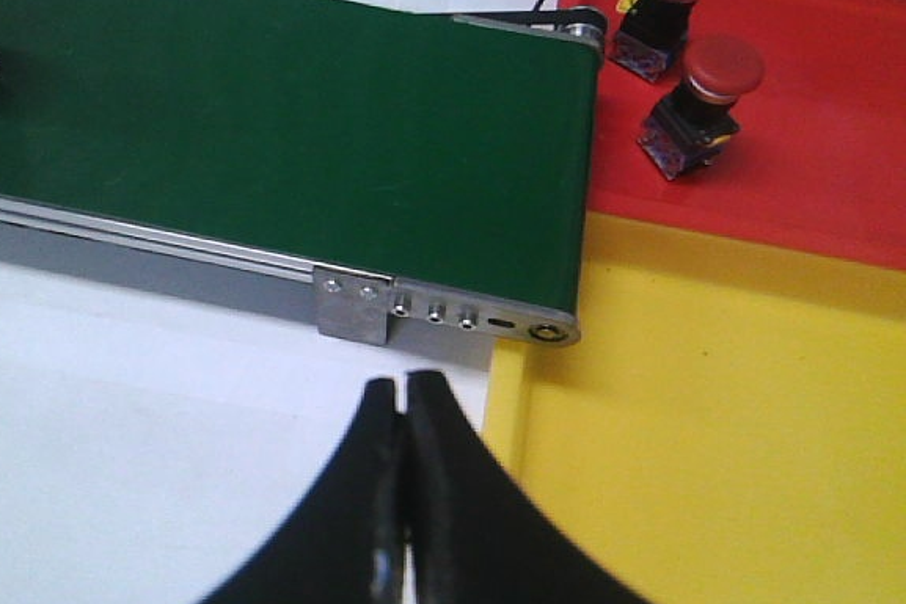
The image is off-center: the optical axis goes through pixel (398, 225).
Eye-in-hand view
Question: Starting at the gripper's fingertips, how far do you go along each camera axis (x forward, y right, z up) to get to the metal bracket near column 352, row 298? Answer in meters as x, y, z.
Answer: (0.219, -0.023, 0.000)

